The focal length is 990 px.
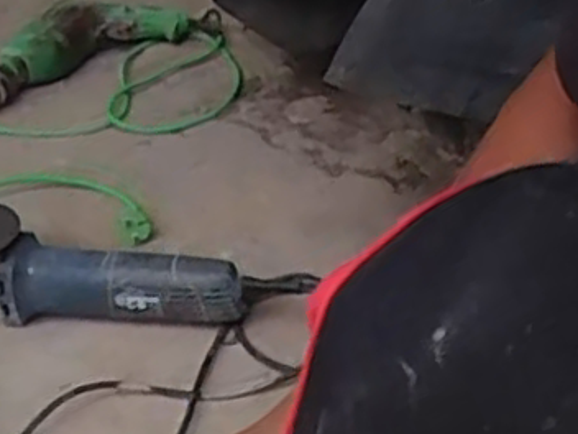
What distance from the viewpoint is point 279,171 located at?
42.20 inches

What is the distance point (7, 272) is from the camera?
816mm

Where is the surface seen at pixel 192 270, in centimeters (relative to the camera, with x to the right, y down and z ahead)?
(-8.1, 4.5, 82.7)

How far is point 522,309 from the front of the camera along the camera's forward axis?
196 millimetres

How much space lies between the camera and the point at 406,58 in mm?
743

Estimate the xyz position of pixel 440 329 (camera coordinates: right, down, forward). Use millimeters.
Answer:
(31, 23, 203)

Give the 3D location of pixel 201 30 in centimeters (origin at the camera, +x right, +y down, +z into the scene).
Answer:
(-11.5, -24.3, 130.5)

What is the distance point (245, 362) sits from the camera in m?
0.809

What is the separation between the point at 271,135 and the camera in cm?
112.3

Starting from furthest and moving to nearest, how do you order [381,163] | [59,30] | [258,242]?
1. [59,30]
2. [381,163]
3. [258,242]

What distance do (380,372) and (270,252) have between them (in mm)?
760

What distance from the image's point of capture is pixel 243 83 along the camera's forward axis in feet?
4.011

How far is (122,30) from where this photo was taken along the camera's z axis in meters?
1.292

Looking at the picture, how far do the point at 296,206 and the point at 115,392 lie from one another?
0.323 meters

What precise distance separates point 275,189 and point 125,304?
27.1cm

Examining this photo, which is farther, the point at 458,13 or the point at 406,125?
the point at 406,125

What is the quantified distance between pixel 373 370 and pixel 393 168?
2.833 feet

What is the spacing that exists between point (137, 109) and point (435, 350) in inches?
39.40

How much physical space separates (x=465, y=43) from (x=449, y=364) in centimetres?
54.5

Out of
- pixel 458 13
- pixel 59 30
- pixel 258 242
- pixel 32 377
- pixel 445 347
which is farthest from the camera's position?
pixel 59 30

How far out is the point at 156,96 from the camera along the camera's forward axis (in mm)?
1203

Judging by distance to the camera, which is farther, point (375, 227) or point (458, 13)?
point (375, 227)

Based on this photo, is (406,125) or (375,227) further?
(406,125)
